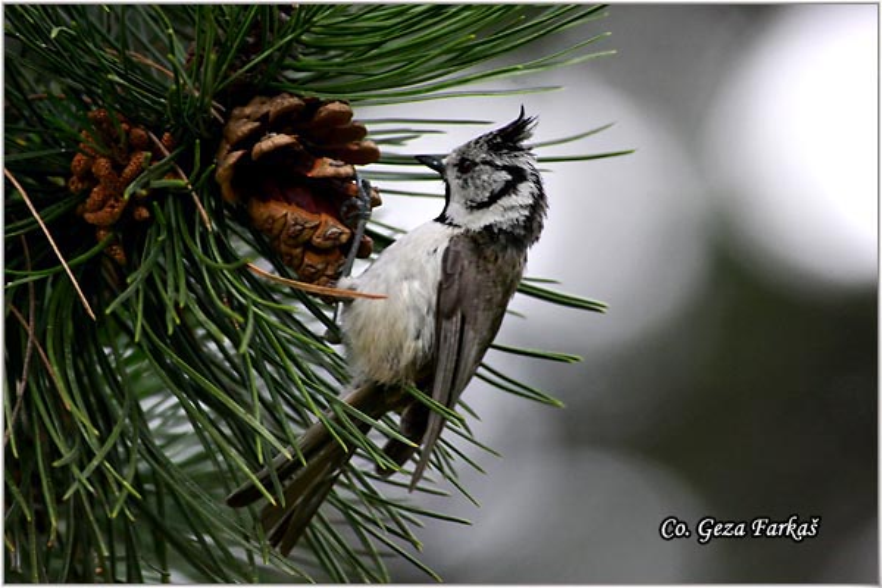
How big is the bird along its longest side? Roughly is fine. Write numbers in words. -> Thirteen centimetres.
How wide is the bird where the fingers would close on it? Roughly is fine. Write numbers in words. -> Four centimetres.
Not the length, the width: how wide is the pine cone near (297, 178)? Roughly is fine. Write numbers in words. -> Four centimetres.
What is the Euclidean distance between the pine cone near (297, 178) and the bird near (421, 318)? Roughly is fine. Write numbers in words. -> Ten centimetres.
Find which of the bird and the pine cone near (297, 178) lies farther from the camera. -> The bird.
